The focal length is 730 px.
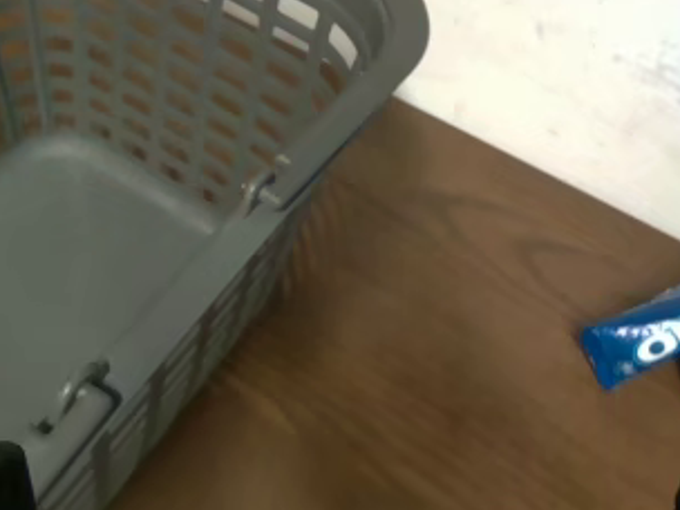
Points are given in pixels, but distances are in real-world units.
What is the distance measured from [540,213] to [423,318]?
171mm

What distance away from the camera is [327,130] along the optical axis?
0.957ft

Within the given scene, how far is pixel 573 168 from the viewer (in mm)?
688

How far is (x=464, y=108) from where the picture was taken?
698mm

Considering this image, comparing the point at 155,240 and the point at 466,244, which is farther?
the point at 466,244

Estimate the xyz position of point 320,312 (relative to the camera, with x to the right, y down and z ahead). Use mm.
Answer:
(-15, 44, 569)

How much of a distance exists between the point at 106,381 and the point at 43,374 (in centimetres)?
28.4

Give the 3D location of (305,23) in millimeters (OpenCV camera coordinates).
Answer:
(-20, -134, 415)

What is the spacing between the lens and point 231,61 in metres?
0.449

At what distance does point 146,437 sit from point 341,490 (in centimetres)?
15.1

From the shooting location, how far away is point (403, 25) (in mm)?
341

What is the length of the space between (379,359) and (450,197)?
18.2 centimetres

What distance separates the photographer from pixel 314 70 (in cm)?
41.4

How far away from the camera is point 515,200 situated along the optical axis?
674mm

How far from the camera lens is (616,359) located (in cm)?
56.2

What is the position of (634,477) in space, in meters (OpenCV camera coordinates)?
(0.219, 0.165, 0.540)

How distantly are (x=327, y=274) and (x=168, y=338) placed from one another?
35.2cm

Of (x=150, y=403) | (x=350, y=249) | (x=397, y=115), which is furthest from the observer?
(x=397, y=115)

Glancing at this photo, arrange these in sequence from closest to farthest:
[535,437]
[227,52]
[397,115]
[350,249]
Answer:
1. [227,52]
2. [535,437]
3. [350,249]
4. [397,115]

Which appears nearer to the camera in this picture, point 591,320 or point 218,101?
point 218,101

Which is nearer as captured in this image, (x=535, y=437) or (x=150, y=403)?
(x=150, y=403)

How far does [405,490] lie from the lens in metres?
0.503

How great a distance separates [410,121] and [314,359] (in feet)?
0.908
